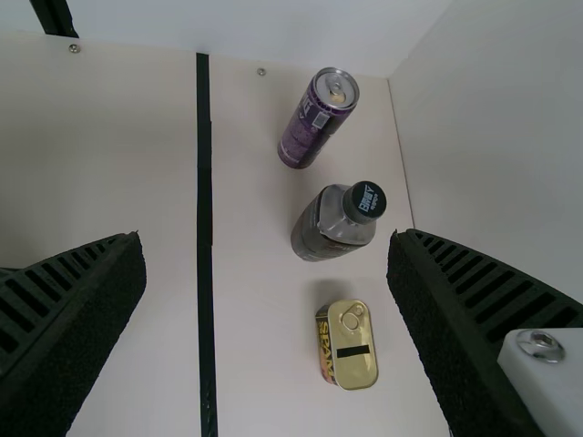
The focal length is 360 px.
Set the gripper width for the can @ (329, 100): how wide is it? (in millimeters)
52
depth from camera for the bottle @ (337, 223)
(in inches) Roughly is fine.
14
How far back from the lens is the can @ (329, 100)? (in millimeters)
384
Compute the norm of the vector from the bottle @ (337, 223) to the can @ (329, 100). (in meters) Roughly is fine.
0.13
